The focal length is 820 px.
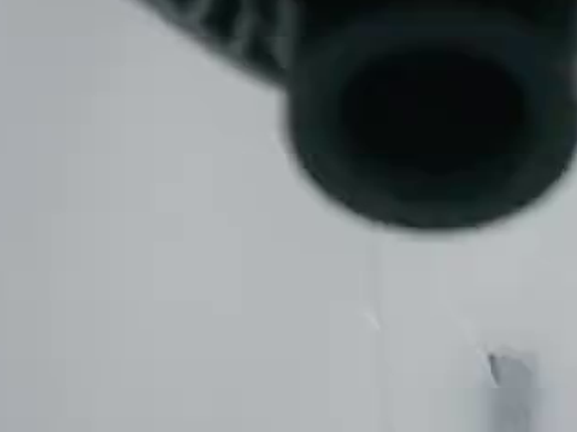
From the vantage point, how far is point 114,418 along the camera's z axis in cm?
26.9

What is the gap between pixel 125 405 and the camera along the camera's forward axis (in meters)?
0.267

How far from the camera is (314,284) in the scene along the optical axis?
25.2 cm

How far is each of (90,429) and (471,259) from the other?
13.2 cm

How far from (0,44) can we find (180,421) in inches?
5.02

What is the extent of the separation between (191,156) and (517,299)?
10.7 centimetres

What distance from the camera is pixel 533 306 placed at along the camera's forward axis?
0.241 m

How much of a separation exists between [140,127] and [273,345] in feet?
0.255

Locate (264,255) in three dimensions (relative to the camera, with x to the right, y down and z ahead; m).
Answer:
(-0.007, 0.012, 0.254)

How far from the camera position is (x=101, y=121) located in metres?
0.258

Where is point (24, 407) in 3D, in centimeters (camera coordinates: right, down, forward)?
(-8.3, 6.1, 27.3)

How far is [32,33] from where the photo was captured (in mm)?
258

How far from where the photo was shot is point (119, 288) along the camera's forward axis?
0.263 metres

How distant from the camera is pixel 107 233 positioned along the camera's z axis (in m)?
0.262
